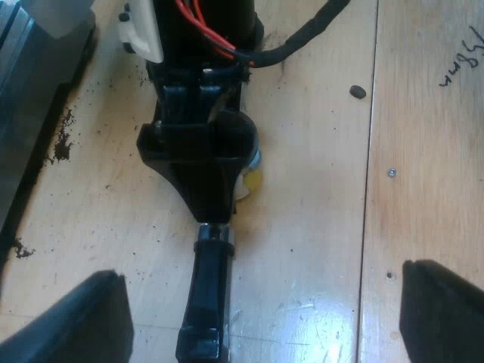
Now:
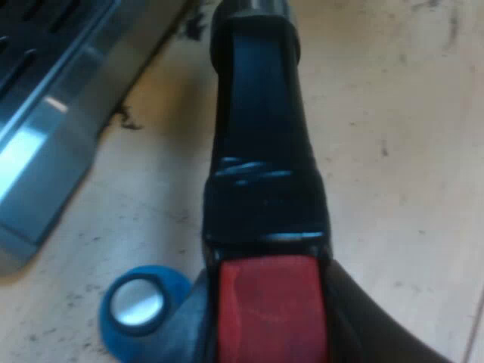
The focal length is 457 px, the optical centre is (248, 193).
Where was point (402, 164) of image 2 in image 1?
[264, 199]
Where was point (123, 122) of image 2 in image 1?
[18, 254]
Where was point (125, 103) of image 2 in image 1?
[17, 236]
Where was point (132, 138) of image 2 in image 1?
[28, 263]
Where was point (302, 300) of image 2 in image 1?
moved
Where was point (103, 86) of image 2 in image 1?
out of view
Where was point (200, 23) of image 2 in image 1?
[67, 143]
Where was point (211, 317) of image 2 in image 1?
on the gripper
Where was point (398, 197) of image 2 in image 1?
[267, 229]
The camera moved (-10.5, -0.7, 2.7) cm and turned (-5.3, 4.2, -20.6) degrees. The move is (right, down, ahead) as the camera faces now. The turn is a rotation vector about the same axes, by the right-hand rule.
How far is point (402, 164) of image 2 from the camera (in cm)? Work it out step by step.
Same point in image 1: (264, 199)
Lens distortion: small
Corrected for the turn = (264, 199) rotated by (5.3, -4.2, 20.6) degrees = (236, 157)
Parallax in x = 236 - 402 = -166 px
Pixels from centre = 236 - 248 = -12 px
Depth = (focal length · move right - pixels from centre · move ahead) / parallax = (457 · (-10.5) - (-12) · 2.7) / (-166) = (-4798.5 - (-32.4)) / (-166) = -4766.1 / (-166) = 28.7 cm
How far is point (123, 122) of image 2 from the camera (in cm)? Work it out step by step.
Same point in image 1: (18, 254)
Lens distortion: small
Corrected for the turn = (18, 254) rotated by (5.3, -4.2, 20.6) degrees = (-25, 120)
Parallax in x = -25 - 123 = -148 px
Pixels from centre = -25 - 248 = -273 px
Depth = (focal length · move right - pixels from centre · move ahead) / parallax = (457 · (-10.5) - (-273) · 2.7) / (-148) = (-4798.5 - (-737.1)) / (-148) = -4061.4 / (-148) = 27.4 cm
